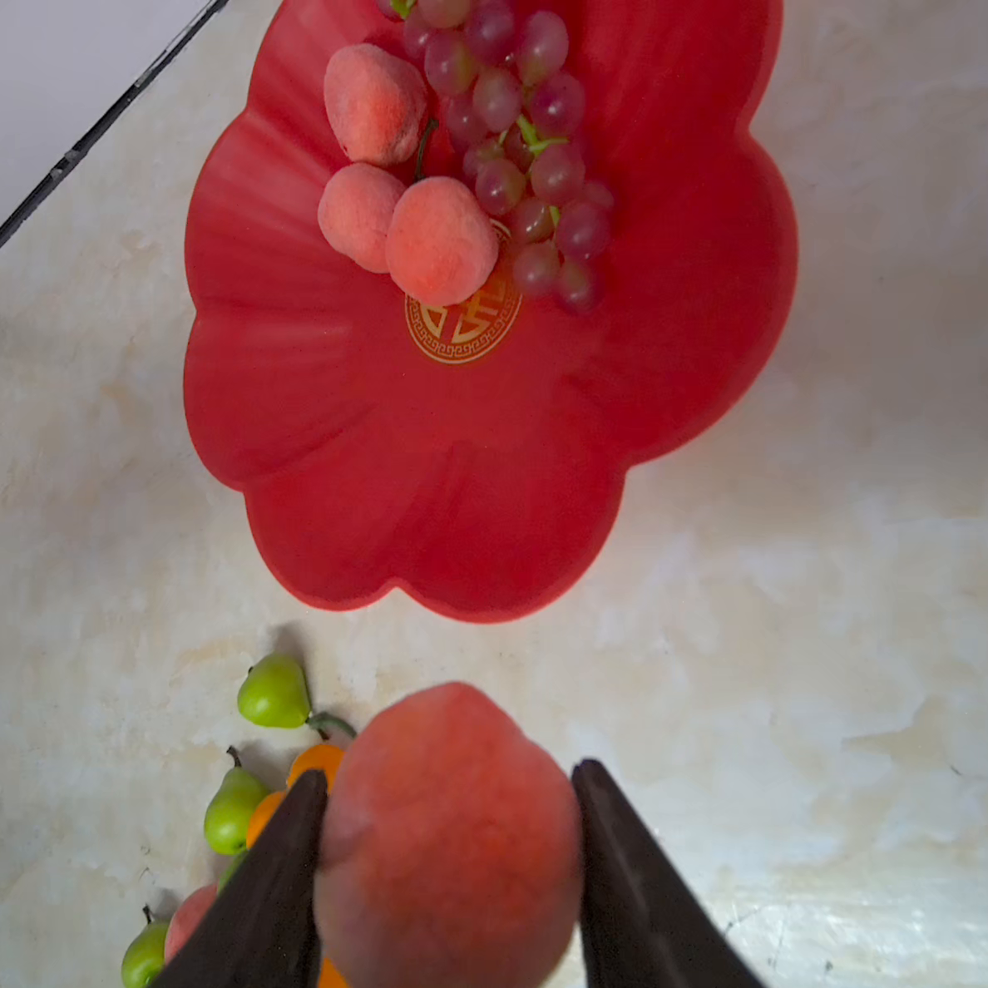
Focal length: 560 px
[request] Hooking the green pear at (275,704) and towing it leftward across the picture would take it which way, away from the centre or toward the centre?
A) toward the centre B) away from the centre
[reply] B)
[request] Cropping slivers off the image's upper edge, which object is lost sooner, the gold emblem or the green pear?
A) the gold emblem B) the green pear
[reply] A)
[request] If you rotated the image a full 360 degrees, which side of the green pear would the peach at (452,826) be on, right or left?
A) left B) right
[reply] B)
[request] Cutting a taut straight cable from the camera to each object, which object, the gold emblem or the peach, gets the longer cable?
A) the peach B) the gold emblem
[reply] B)
